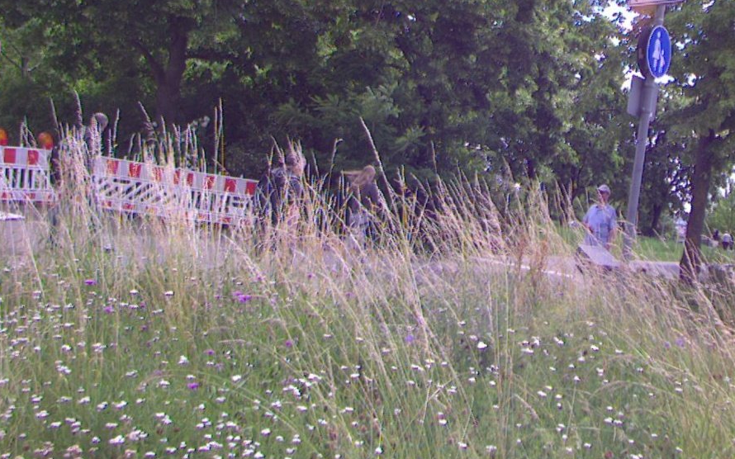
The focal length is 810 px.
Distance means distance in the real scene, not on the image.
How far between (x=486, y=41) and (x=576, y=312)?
1359 cm

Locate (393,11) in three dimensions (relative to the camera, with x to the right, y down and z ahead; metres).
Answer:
(0.59, -4.64, 18.01)

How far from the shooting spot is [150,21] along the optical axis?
17.2 m

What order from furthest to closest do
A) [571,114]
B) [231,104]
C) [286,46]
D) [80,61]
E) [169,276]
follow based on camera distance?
[80,61]
[231,104]
[286,46]
[571,114]
[169,276]

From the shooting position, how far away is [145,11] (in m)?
16.9

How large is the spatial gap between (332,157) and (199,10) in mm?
3697

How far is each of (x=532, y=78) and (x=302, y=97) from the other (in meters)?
5.09

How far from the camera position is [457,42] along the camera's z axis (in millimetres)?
18500

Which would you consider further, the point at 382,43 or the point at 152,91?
the point at 152,91

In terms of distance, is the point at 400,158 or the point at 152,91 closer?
the point at 400,158

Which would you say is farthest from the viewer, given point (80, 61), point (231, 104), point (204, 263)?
point (80, 61)

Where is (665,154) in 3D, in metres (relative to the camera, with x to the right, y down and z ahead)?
(17.14, -4.11, 44.91)

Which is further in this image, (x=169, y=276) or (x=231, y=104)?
(x=231, y=104)

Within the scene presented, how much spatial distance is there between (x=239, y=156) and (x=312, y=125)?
136 inches

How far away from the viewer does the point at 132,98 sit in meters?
22.4

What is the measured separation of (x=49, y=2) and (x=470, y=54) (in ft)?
28.0

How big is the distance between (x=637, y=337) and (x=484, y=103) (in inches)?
545

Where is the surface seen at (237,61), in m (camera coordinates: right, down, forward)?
(-3.00, -3.86, 20.18)

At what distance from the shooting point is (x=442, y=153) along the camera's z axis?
60.5 feet

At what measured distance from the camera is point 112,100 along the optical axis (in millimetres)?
19962

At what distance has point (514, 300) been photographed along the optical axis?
5048mm

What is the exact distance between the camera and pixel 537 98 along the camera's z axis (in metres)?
19.4

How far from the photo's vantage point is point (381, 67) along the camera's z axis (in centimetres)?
1876
